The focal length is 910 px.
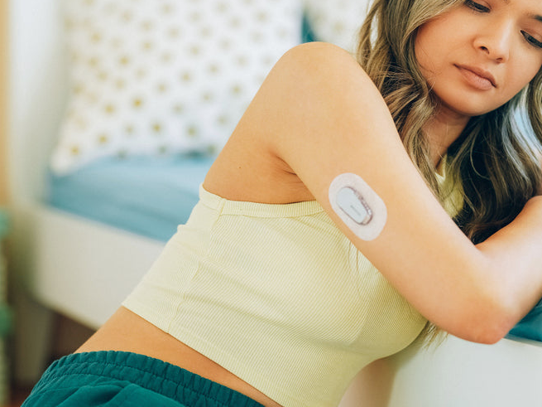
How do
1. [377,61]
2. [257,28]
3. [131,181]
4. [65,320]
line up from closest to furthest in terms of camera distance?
[377,61]
[131,181]
[257,28]
[65,320]

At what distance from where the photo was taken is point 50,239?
89.3 inches

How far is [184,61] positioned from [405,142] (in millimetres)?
1286

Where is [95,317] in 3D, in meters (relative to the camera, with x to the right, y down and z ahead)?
(-0.39, 0.25, 2.01)

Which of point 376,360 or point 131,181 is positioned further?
point 131,181

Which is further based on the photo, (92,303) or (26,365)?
(26,365)

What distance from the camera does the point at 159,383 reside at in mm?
983

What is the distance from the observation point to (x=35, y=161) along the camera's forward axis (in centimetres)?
246

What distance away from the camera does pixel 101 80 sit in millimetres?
2229

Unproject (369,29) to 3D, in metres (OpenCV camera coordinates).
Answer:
(0.12, -0.21, 1.10)

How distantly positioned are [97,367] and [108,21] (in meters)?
1.44

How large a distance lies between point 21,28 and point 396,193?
1760 millimetres

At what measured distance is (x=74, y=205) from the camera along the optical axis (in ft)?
7.17

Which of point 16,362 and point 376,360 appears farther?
point 16,362

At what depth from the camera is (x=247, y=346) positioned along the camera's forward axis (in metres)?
1.02

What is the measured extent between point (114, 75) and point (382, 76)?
129cm

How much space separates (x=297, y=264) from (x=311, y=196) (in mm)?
77

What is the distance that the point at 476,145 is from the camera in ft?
3.78

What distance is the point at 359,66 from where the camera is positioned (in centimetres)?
95

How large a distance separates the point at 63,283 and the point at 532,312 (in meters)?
1.44

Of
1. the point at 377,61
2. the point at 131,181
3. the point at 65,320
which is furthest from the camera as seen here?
the point at 65,320

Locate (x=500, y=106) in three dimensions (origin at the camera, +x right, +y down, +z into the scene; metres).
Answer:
(0.28, -0.12, 1.13)

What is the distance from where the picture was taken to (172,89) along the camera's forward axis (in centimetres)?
220
